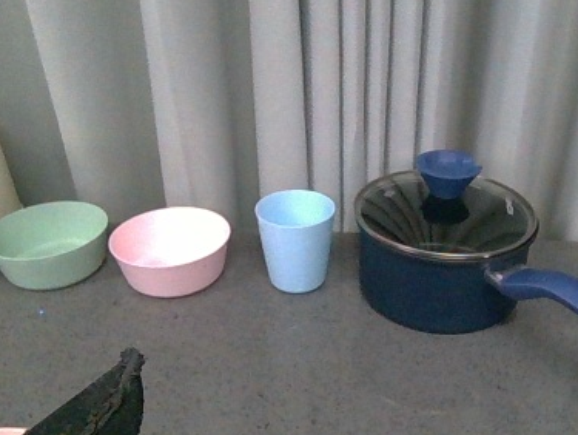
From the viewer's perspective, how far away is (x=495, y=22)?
0.603 meters

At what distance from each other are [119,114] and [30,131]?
0.108 meters

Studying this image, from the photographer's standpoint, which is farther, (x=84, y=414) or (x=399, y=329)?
(x=399, y=329)

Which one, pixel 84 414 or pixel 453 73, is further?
pixel 453 73

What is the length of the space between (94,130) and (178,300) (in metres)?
0.220

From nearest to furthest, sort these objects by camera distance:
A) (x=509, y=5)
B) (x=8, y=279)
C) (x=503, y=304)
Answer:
(x=503, y=304) < (x=509, y=5) < (x=8, y=279)

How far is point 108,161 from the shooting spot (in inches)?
28.14

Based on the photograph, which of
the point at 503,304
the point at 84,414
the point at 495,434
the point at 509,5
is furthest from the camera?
the point at 509,5

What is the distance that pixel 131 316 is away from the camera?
0.583m

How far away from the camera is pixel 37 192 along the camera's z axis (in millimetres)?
762

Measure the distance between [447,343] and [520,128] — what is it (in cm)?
24.8

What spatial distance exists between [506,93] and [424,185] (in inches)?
5.15

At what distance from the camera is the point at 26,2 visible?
615mm

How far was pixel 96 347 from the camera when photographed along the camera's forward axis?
0.545 meters

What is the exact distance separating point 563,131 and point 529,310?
0.219 metres

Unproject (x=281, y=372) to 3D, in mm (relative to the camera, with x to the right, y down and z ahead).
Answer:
(-6, 128, 505)

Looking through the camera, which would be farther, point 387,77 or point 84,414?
point 387,77

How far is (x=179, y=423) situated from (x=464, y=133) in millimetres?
424

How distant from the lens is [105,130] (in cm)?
69.8

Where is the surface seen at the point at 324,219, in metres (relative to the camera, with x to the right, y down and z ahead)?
(0.034, 0.002, 0.566)

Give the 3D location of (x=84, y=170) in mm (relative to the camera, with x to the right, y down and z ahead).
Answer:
(-227, -52, 708)

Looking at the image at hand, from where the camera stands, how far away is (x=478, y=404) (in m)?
0.461

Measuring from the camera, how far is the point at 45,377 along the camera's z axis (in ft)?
1.686
